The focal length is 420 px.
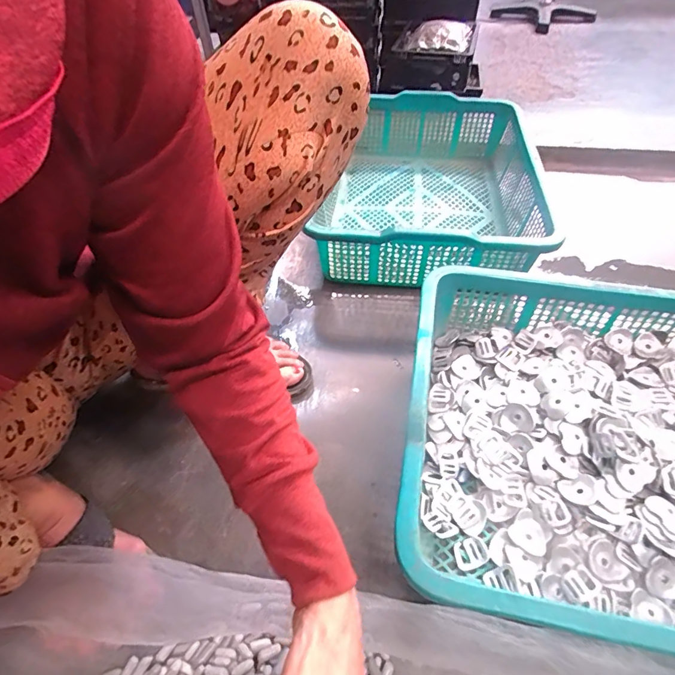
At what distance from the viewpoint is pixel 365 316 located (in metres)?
0.660

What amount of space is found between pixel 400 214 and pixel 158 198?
64.4cm

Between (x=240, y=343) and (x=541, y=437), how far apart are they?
1.145 feet

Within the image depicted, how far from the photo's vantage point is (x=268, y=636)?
37.7 centimetres

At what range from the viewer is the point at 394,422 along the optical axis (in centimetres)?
52.4

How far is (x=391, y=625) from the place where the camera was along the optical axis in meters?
0.321

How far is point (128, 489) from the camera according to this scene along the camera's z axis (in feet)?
1.576

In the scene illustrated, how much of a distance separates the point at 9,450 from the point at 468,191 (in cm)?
82.4

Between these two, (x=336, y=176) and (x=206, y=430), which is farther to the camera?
(x=336, y=176)

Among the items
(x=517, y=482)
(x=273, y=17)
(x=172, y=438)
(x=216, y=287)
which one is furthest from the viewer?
(x=172, y=438)

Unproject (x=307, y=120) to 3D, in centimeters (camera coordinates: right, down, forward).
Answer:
(-2.2, -16.3, 31.2)

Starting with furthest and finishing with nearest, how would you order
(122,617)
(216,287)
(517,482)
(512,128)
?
(512,128) > (517,482) > (122,617) > (216,287)

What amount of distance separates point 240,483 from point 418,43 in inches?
55.83

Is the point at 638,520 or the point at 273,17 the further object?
the point at 638,520

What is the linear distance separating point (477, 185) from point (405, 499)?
722 mm

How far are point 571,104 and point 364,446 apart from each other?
1882mm

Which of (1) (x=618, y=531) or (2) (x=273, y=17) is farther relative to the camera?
(1) (x=618, y=531)

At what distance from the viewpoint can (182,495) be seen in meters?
0.478

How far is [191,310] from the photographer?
0.260 m

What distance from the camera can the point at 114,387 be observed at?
1.805ft

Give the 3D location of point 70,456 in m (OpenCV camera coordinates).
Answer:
(-0.321, 0.143, 0.499)

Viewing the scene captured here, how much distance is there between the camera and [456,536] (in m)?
0.429

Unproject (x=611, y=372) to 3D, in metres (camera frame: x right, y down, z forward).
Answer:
(0.326, 0.042, 0.495)
